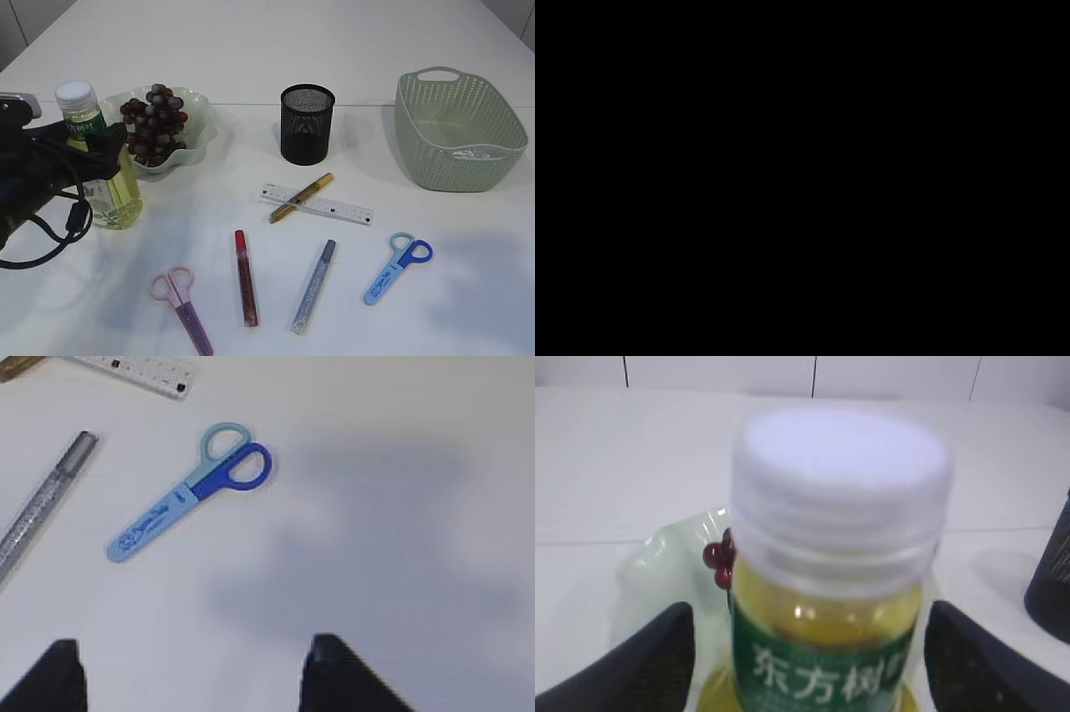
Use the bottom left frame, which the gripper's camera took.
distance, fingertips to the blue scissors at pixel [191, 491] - 339 mm
